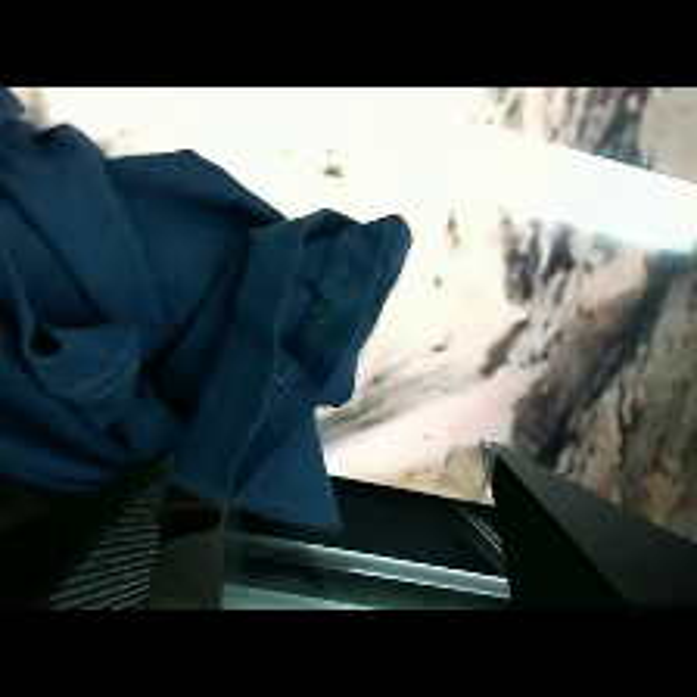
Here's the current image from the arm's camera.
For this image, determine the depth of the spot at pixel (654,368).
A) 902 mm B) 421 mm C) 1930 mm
B

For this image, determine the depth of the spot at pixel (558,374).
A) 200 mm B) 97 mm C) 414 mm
C

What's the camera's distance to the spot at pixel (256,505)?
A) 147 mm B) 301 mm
B

